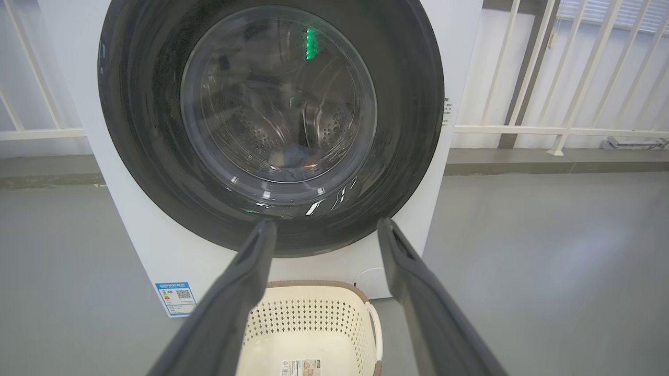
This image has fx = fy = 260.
Query: What distance is the spot at x=319, y=335 from the camera at (m)? Tell me briefly.
Result: Looks like 0.541 metres.
Query: How much more distant than the spot at x=181, y=93 is the spot at x=560, y=208 (m)? Tell me briefly.
Result: Estimated 0.624 metres.
Query: I want to know how far the spot at x=553, y=271 is from the camera. In m, please. Tell me briefly.
Result: About 0.692 metres from the camera.
Query: What's the straight distance from the spot at x=604, y=129 over to the spot at x=553, y=271 (m)? Tell me briefly.
Result: Estimated: 1.057 metres.
Query: Looking at this photo, is the spot at x=503, y=62 or the spot at x=357, y=360 farther from where the picture was taken? Answer in a sentence.
Result: It's the spot at x=503, y=62.
Query: If I'm looking through this camera, how far away is the spot at x=604, y=129 (m)? Answer in a sentence.
Result: I'd estimate 1.220 metres.
Query: distance the spot at x=503, y=62 and the spot at x=560, y=208
In m, please. Tell me briefly.
Result: roughly 0.664 metres
